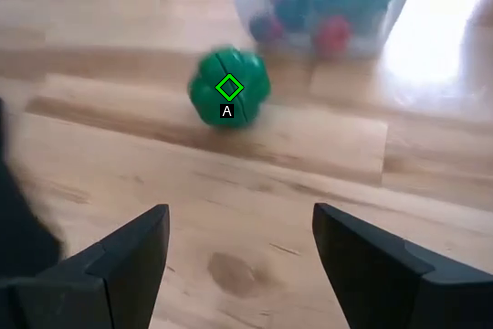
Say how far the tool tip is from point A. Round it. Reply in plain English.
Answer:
Roughly 8 cm.
